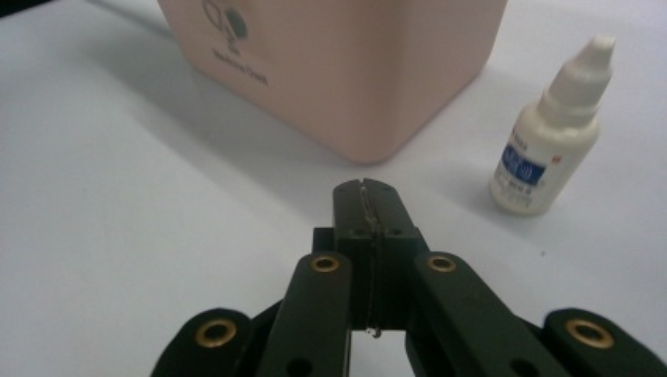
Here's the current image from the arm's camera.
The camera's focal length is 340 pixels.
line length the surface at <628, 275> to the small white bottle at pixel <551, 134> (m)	0.075
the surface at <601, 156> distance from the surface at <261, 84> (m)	0.202
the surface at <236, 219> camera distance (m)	0.186
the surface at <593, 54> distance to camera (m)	0.117
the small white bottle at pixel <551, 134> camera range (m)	0.136
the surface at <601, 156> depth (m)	0.191
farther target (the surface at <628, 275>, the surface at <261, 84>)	surface at <261, 84>
